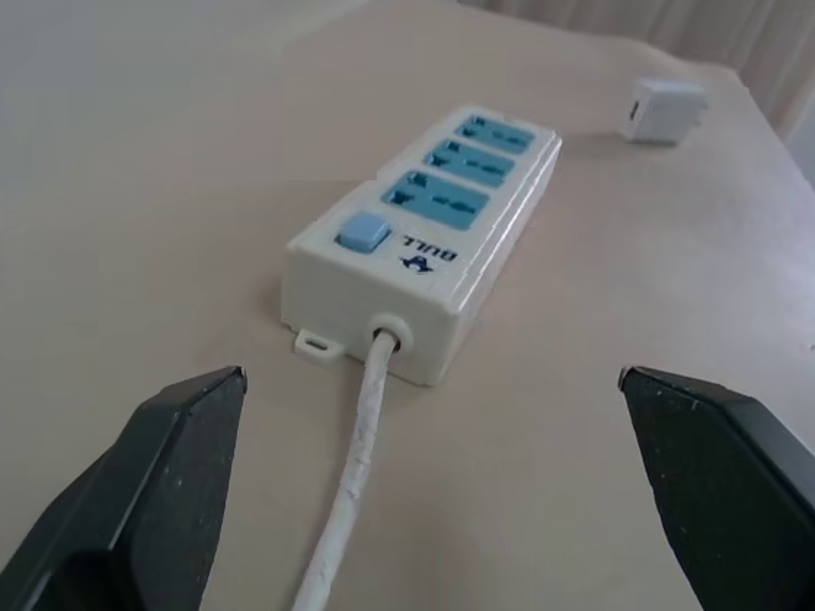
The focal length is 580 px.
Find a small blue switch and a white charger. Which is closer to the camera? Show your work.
Small blue switch: at (363, 233), depth ≈ 17.6 cm
White charger: at (665, 109), depth ≈ 38.4 cm
Comparison: 17.6 < 38.4
Closer: small blue switch
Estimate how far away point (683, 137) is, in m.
0.405
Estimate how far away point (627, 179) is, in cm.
35.1
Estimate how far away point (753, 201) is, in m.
0.353
